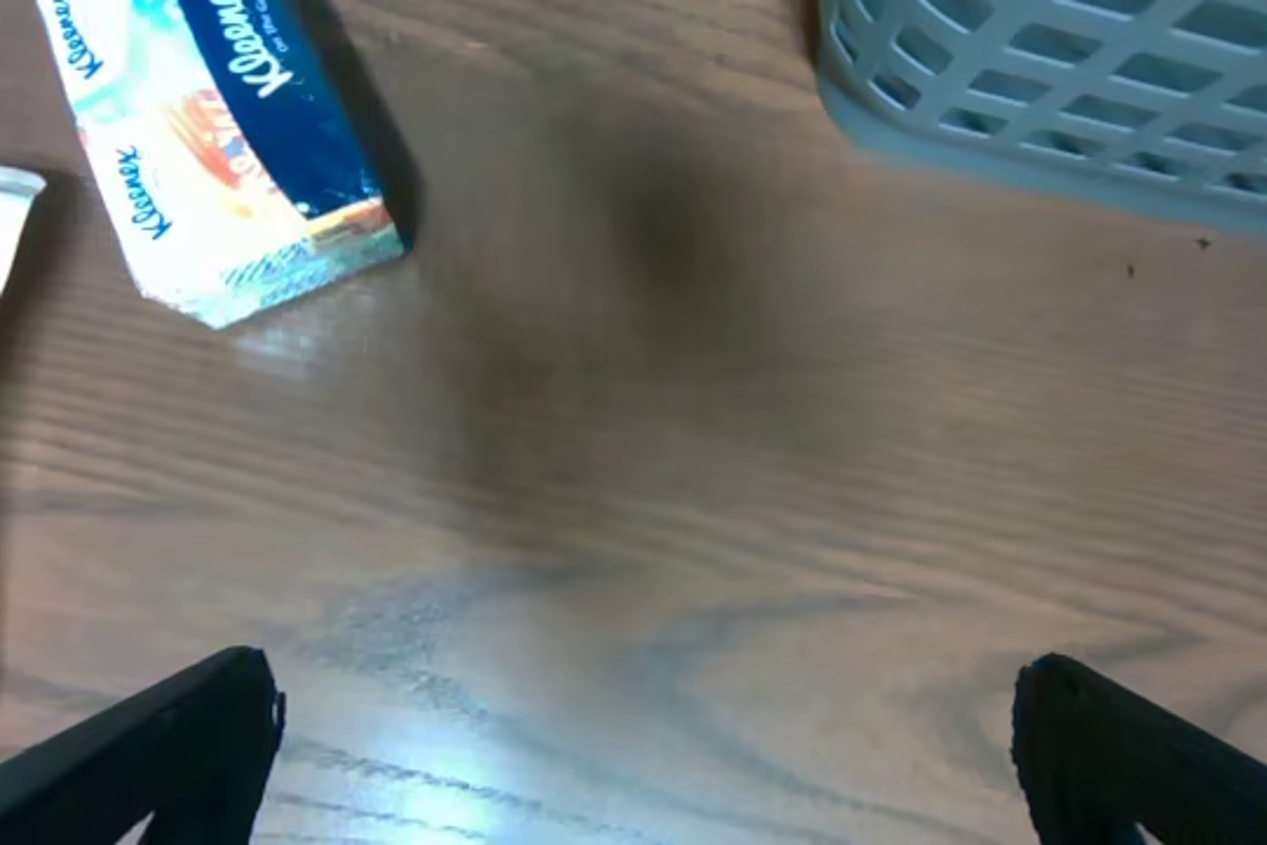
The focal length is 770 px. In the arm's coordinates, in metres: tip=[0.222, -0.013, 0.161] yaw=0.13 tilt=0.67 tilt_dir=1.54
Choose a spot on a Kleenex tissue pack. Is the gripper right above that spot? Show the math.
Kleenex tissue pack: at (240, 163)
Going straight down, the gripper lands at: (573, 618)
Gap right in the picture ≈ -0.105 m
Gap up in the picture ≈ 0.132 m
Picture right, in the arm's axes = (cos(yaw), sin(yaw)) = (cos(0.13), sin(0.13)) = (0.992, 0.130)
Picture up, in the arm's axes = (-sin(yaw), cos(yaw)) = (-0.130, 0.992)
Move = gap right × picture right + gap up × picture up = -0.105 × (0.992, 0.130) + 0.132 × (-0.130, 0.992) = (-0.121, 0.117) m
Target = tip + move = (0.222, -0.013) + (-0.121, 0.117) = (0.101, 0.104) m
Distance to move = √((-0.121)² + 0.117²) = 0.168 m
Lined up (within 0.02 m)? 0.168 ≥ 0.02, so no
